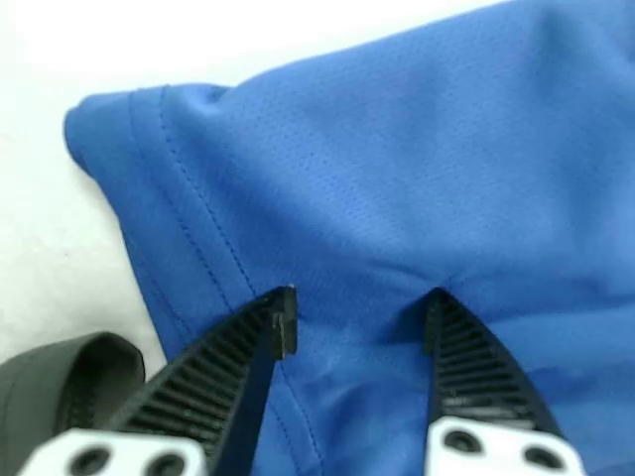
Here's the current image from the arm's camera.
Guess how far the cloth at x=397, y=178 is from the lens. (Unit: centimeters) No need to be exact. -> 11
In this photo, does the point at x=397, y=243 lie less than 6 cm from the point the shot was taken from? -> no
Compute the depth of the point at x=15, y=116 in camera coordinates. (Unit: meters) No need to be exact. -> 0.12
